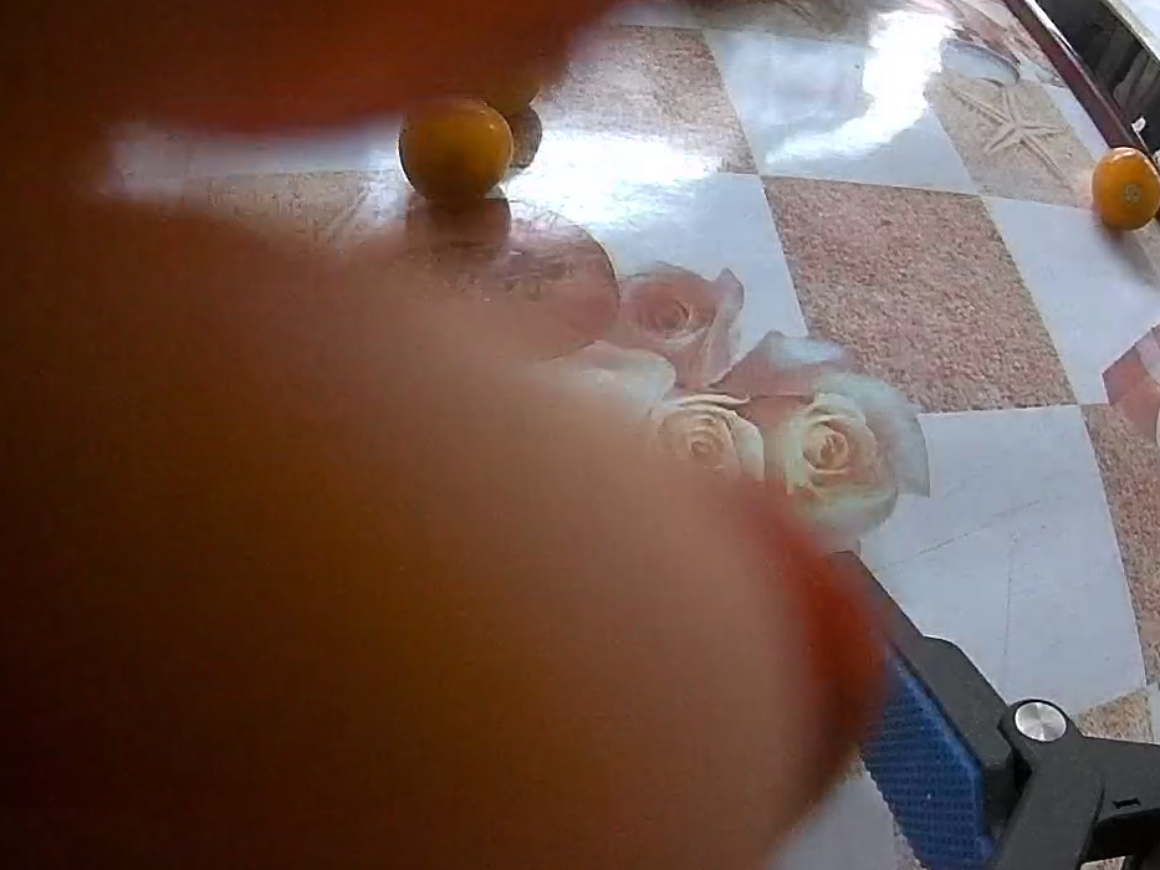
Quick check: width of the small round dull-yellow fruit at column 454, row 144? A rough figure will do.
approximately 2 centimetres
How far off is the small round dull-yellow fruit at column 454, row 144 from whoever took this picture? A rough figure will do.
approximately 15 centimetres
